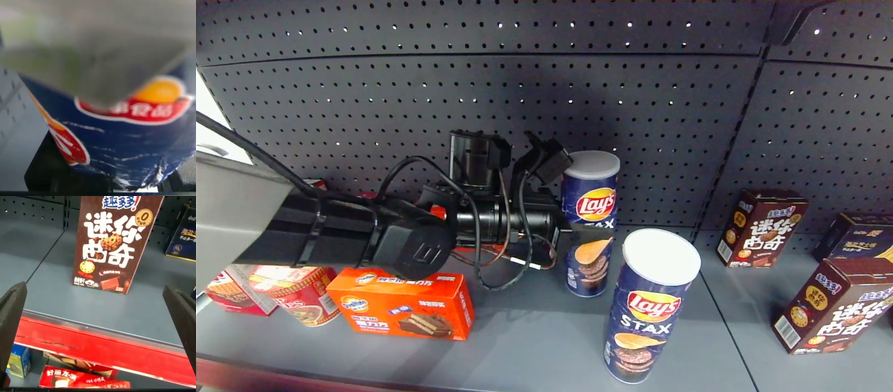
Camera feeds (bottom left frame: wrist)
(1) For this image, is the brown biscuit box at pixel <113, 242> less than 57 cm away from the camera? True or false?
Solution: True
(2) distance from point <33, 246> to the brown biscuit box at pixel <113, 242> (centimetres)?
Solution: Roughly 19.6 cm in a straight line.
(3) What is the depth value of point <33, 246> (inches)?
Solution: Around 13.9 in.
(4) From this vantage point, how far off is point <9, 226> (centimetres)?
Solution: It's 40.6 cm away.
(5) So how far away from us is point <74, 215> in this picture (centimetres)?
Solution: 41.6 cm.
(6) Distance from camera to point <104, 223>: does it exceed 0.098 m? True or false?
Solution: True
